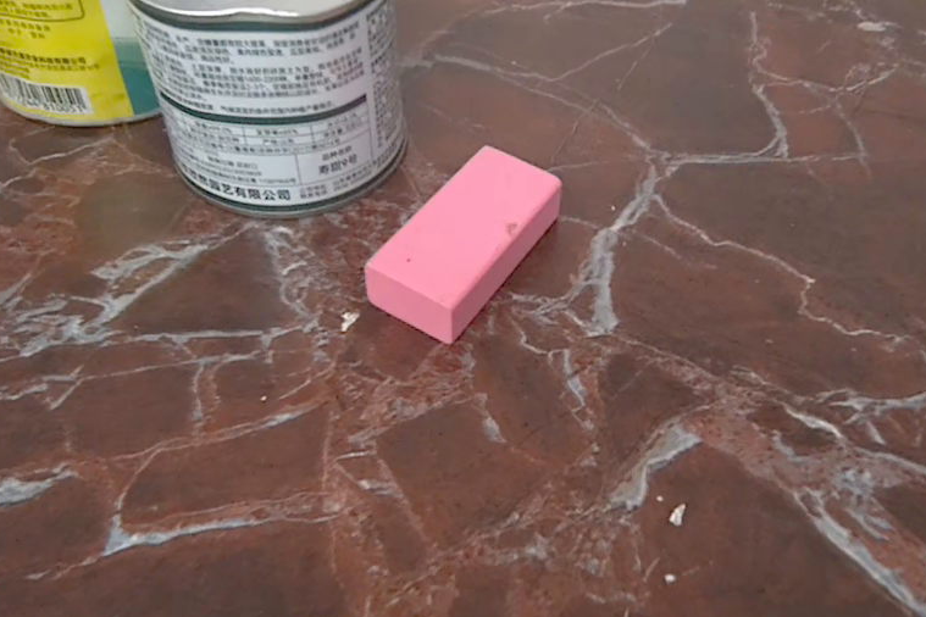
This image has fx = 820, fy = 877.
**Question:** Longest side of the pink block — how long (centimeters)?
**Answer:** 6.1 centimetres

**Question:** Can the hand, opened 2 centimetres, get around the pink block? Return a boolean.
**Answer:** false

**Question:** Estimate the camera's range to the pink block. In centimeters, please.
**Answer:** 24.0 centimetres

